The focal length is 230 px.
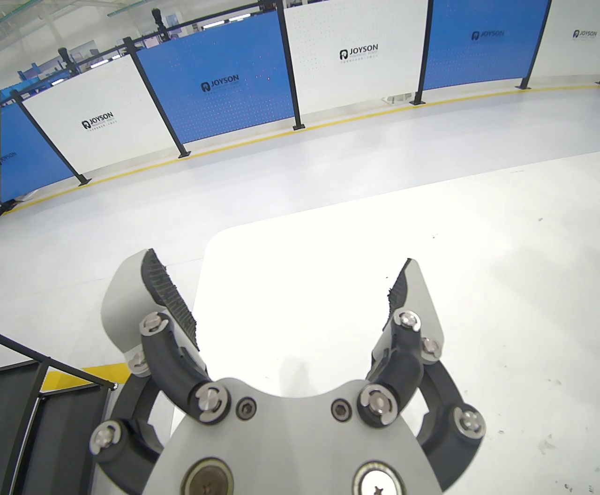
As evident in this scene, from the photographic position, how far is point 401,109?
2.566 m

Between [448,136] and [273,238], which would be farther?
[448,136]

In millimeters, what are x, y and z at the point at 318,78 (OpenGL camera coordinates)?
(291, 1921, -2375)

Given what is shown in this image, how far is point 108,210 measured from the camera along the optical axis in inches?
81.02

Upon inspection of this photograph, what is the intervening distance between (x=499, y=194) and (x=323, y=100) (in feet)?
8.989

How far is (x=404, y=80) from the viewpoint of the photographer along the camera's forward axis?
2.491 m

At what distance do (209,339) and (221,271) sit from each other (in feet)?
0.386

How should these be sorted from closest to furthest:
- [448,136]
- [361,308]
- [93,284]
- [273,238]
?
[361,308]
[273,238]
[93,284]
[448,136]

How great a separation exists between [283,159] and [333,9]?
1.485 metres

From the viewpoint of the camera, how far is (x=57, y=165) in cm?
247.4

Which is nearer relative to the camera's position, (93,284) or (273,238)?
(273,238)

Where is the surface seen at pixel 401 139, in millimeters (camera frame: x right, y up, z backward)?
(1042, 1082, -2074)

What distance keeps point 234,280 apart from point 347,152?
205.5cm

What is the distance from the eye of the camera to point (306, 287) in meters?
0.330

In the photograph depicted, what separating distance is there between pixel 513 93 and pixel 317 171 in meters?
2.937

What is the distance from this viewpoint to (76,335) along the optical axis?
116.2 cm

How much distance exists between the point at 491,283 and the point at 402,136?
91.99 inches

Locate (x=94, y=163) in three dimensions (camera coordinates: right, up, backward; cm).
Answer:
(-238.4, 108.9, -257.1)

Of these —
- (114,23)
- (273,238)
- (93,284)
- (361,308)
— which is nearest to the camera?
(361,308)

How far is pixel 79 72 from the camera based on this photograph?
6.643ft

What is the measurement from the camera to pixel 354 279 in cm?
32.3

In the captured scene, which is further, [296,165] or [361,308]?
[296,165]

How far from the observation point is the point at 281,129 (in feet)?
8.866
